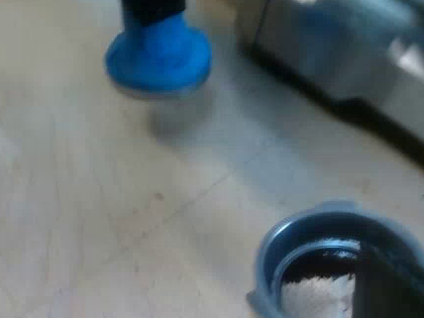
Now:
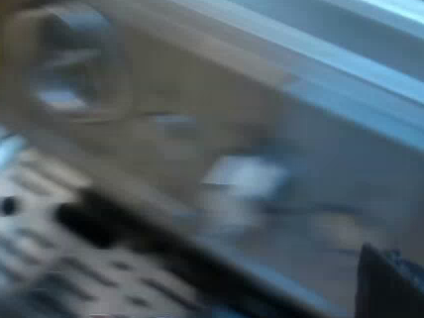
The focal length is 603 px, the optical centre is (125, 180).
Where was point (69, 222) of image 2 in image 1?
out of view
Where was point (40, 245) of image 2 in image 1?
out of view
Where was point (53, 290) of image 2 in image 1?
out of view
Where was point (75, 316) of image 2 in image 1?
out of view
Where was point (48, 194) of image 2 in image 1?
out of view
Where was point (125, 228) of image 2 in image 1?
out of view
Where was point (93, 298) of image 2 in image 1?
out of view
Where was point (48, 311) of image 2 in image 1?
out of view
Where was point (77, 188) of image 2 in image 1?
out of view
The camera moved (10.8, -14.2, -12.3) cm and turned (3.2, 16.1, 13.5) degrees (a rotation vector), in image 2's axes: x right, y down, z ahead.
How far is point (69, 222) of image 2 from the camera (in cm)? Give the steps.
In image 1: out of view, so can't triangulate
Depth: about 43.4 cm
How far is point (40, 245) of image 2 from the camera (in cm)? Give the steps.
In image 1: out of view, so can't triangulate
Depth: about 42.3 cm
